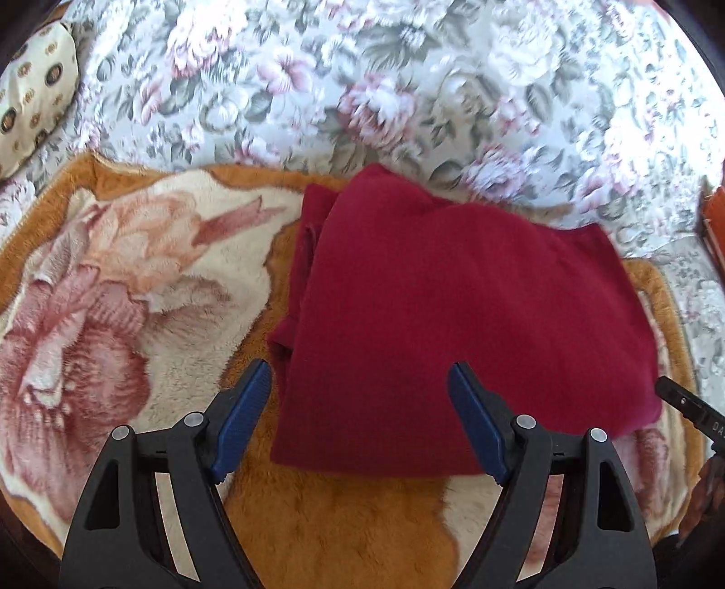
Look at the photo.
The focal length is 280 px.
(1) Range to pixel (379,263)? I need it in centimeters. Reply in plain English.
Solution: The camera is separated from pixel (379,263) by 17.3 cm.
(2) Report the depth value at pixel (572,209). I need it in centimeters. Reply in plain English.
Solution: Pixel (572,209) sits 28.7 cm from the camera.
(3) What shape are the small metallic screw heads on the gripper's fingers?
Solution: Round
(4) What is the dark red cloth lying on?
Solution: A thick, flower-patterned blanket
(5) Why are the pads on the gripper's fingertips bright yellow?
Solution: The pads aren't yellow; they are dark blue.
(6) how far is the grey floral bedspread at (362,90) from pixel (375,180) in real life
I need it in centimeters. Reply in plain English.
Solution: The real-world distance between pixel (375,180) and the grey floral bedspread at (362,90) is approximately 11.9 cm.
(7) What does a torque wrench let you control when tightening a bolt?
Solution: How much torque is applied
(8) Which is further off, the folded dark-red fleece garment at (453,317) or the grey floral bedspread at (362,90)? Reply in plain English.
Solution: Of the folded dark-red fleece garment at (453,317) and the grey floral bedspread at (362,90), the camera is farther from the grey floral bedspread.
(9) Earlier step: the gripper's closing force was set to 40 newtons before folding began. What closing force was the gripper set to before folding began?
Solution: It was set to 40 newtons.
